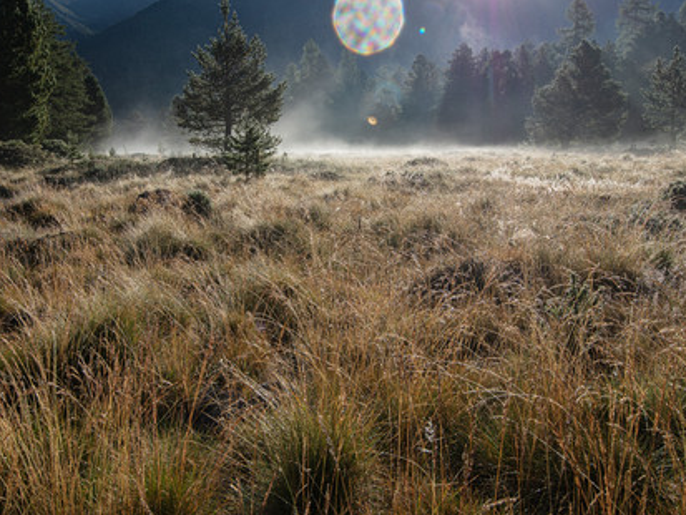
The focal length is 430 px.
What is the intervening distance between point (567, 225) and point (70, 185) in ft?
40.2

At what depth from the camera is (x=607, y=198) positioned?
360 inches

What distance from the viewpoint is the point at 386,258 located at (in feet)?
14.4

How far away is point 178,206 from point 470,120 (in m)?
55.7

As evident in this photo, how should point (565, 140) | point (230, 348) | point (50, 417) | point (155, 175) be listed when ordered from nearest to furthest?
point (50, 417)
point (230, 348)
point (155, 175)
point (565, 140)

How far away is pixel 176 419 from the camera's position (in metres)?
2.02

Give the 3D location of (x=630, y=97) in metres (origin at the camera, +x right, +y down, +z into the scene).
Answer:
(30.83, -17.47, 50.09)

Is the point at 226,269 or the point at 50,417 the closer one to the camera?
the point at 50,417

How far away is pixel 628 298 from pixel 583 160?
2208 cm

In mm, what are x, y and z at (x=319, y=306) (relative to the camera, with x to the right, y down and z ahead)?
(-161, 308, 2738)

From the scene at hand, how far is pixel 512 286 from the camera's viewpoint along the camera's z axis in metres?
3.58

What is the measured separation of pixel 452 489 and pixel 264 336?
1.39 m

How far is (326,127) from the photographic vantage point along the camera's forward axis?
211ft

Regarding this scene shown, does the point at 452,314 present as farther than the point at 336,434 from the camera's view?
Yes

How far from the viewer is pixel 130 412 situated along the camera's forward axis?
170 centimetres

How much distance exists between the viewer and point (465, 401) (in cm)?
213

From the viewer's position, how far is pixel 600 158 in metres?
24.7

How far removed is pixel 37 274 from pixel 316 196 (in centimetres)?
638

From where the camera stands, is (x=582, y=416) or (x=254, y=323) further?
(x=254, y=323)

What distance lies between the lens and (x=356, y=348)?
229cm

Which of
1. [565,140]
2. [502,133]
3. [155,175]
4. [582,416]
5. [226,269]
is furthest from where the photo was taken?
[502,133]

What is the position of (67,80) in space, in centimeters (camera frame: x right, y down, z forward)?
(-2137, -1368, 3116)

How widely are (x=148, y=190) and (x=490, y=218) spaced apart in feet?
22.3
